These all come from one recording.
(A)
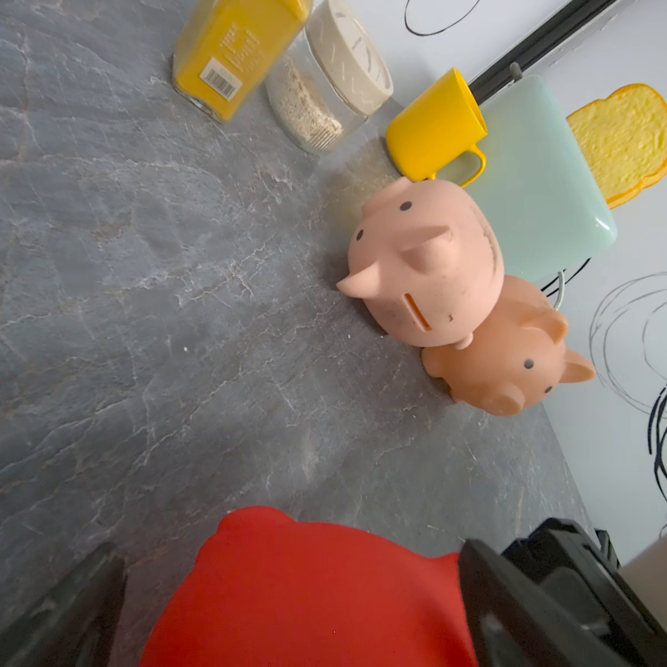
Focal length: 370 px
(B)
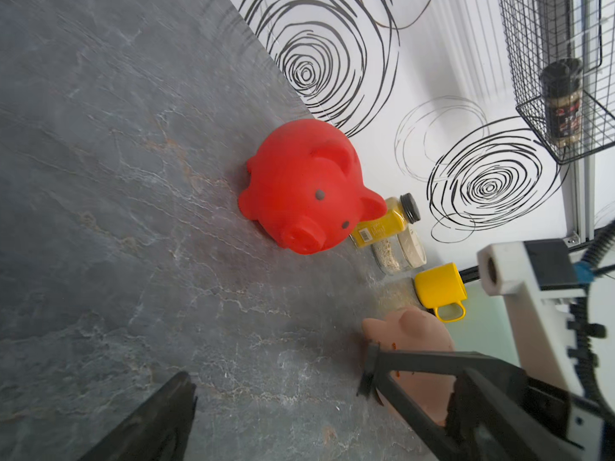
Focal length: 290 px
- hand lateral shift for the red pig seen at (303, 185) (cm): left by 1.5
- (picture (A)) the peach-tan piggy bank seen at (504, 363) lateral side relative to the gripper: right
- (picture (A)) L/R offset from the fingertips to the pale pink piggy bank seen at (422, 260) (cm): right by 8.3
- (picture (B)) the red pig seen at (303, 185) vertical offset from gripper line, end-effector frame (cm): up by 0.7
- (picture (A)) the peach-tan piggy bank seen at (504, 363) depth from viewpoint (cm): 29.0
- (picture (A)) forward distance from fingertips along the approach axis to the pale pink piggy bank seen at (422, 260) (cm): 16.4
